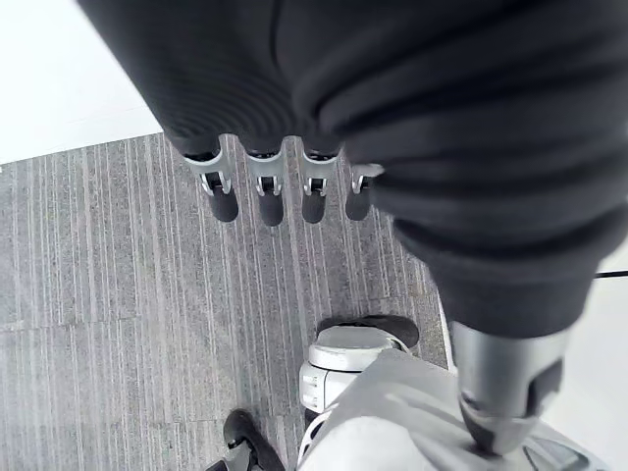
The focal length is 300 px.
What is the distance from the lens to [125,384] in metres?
0.631

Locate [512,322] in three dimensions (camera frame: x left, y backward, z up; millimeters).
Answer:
(-49, -77, -20)

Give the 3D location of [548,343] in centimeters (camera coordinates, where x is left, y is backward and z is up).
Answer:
(-6.0, -7.9, -2.6)

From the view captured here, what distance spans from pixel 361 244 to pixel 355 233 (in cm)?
2.7

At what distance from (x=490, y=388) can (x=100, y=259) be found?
770 mm

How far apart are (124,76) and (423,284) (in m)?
0.656

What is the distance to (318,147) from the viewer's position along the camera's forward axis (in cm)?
11.9

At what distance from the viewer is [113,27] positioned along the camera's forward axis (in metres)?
0.058

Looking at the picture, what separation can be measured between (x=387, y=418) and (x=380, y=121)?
0.437 feet

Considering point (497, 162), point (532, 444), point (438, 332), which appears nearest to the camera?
point (497, 162)

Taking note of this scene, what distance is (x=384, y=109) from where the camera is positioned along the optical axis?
62 millimetres

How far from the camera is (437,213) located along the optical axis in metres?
0.071

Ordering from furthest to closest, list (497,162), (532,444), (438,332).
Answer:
1. (438,332)
2. (532,444)
3. (497,162)

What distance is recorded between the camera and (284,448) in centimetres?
60.3

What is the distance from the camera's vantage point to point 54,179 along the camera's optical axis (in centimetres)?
66.2

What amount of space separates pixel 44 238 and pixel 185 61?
2.738ft

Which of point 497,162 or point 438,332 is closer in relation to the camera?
point 497,162

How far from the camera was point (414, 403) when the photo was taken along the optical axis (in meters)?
0.150

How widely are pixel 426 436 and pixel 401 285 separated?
0.489m

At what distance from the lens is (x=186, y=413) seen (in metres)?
0.622

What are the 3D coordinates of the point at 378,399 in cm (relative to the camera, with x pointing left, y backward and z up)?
(-2.9, -15.6, -8.1)

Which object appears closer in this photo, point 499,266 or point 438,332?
point 499,266

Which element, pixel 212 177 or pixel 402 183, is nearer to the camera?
pixel 402 183
